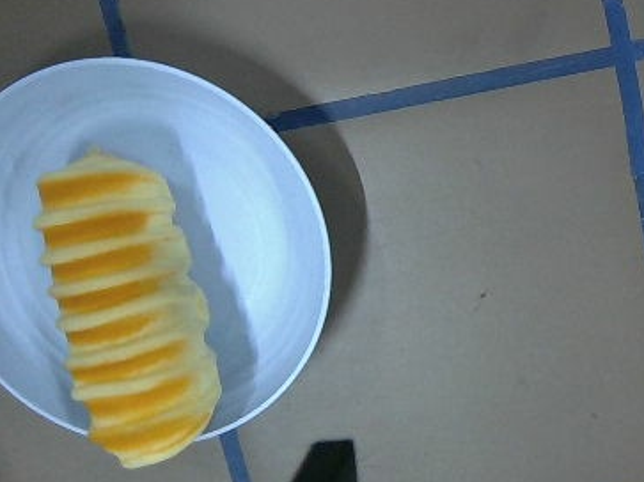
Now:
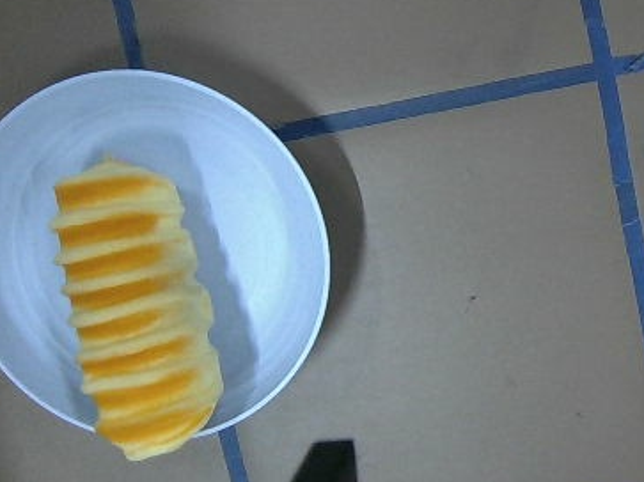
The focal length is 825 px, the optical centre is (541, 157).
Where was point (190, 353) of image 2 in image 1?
[186, 358]
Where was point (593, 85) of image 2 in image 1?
[610, 71]
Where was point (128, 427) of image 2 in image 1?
[123, 436]
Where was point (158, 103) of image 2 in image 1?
[145, 92]
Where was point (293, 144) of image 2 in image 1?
[290, 134]
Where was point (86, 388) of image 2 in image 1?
[77, 395]
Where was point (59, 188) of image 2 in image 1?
[42, 185]
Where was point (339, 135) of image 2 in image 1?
[340, 124]
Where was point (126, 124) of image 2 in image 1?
[112, 114]
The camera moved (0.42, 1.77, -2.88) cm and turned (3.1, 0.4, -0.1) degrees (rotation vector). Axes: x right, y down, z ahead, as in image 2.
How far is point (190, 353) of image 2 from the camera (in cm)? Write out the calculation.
In image 1: (186, 358)
Lens distortion: small
Corrected for the turn = (186, 358) rotated by (-3.1, -0.4, 0.1) degrees = (173, 406)
Parallax in y = 406 - 353 = 53 px
Pixels from centre = 406 - 157 = 249 px
Depth = (focal length × move down - pixels from centre × move ahead) / parallax = (825 × 1.77 - 249 × (-2.88)) / 53 = (1460.25 - (-717.12)) / 53 = 2177.37 / 53 = 41.1 cm
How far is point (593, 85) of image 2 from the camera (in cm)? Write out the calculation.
In image 1: (610, 71)
Lens distortion: small
Corrected for the turn = (610, 71) rotated by (-3.1, -0.4, 0.1) degrees = (604, 116)
Parallax in y = 116 - 85 = 31 px
Pixels from centre = 116 - 157 = -41 px
Depth = (focal length × move down - pixels from centre × move ahead) / parallax = (825 × 1.77 - (-41) × (-2.88)) / 31 = (1460.25 - 118.08) / 31 = 1342.17 / 31 = 43.3 cm
